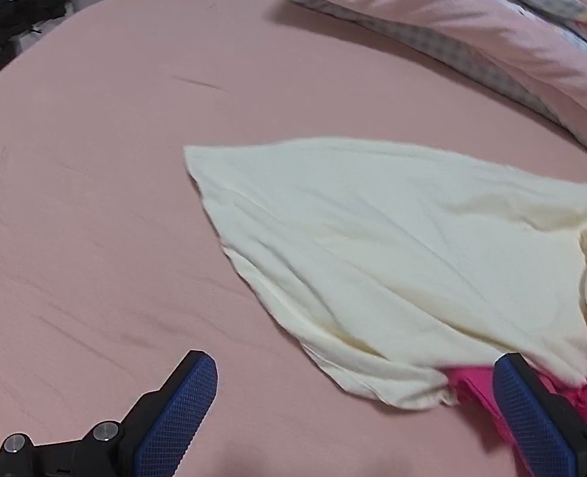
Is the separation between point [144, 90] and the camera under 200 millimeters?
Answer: no
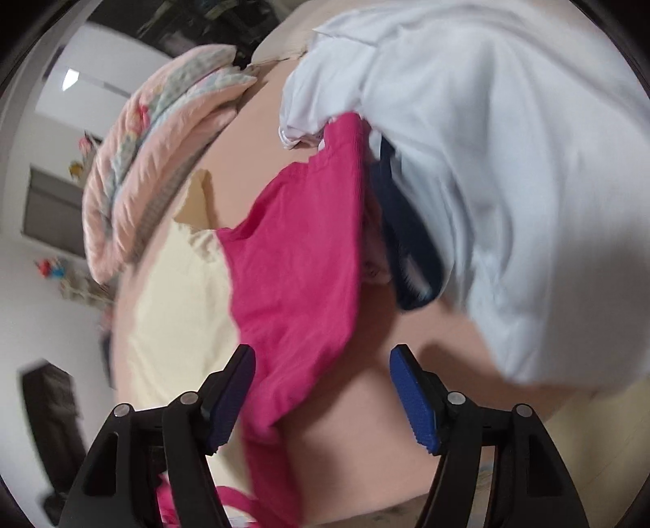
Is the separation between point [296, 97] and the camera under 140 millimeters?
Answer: no
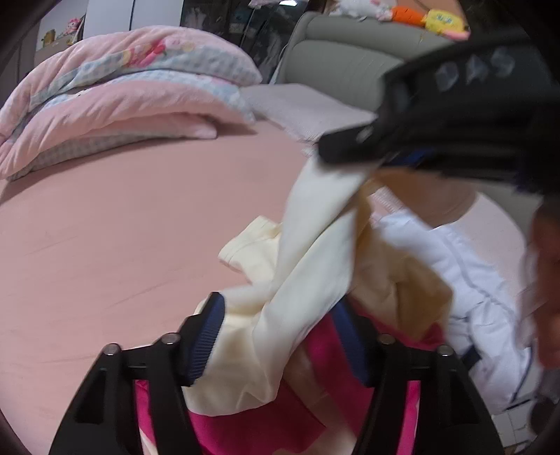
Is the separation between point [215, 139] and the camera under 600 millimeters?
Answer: yes
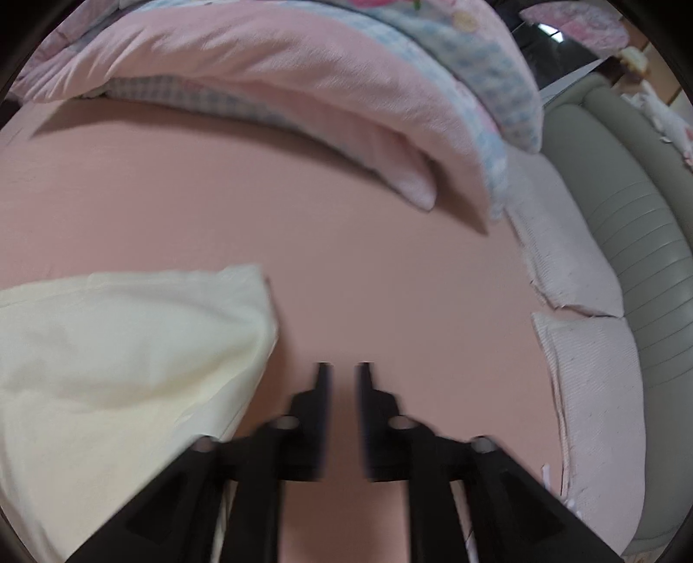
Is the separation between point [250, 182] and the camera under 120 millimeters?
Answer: no
